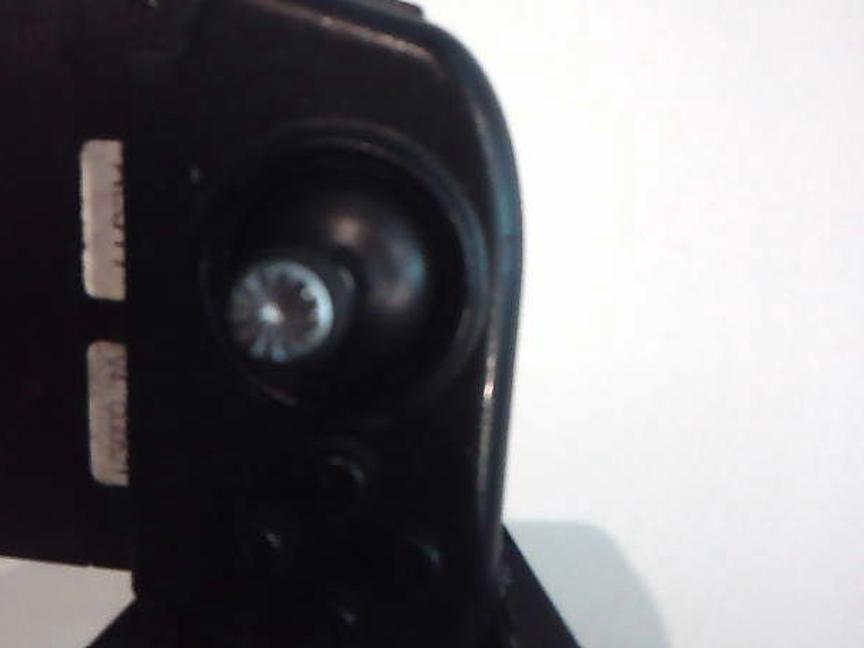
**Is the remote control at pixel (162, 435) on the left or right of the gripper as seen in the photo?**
Left.

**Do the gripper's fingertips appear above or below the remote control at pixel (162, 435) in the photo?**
Below.

